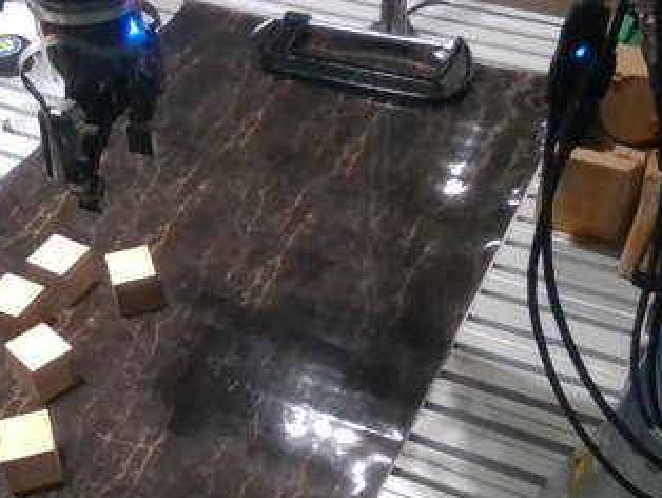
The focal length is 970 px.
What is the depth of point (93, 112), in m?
0.755
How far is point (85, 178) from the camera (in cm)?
78.1
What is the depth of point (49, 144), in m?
0.744
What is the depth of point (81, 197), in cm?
79.3
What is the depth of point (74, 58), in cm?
71.8
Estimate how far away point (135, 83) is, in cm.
78.2
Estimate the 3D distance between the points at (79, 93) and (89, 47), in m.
0.041
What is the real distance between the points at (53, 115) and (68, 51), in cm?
4.7
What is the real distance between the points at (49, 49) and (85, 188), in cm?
11.1
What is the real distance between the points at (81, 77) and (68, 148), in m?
0.054
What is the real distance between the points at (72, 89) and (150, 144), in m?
0.126
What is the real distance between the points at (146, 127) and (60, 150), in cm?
12.3
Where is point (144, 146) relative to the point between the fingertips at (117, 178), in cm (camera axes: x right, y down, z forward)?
2.2, -3.2, 2.0
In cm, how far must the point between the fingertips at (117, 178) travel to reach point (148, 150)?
4.4
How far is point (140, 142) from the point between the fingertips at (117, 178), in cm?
4.4
